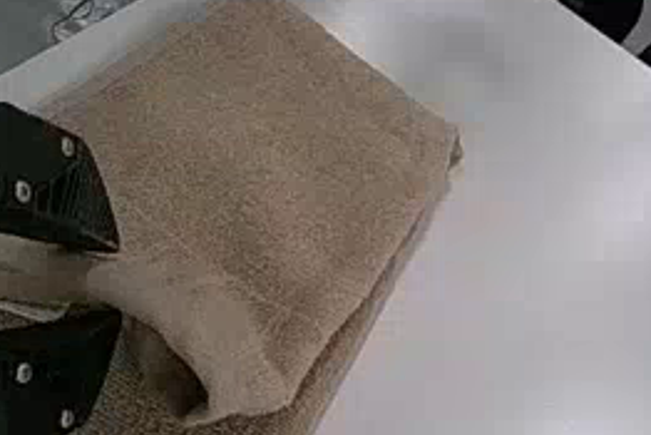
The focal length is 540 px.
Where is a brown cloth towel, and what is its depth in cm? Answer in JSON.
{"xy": [272, 155], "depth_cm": 28.7}
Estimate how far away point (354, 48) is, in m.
0.38
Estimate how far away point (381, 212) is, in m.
0.29
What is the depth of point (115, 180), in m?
0.25
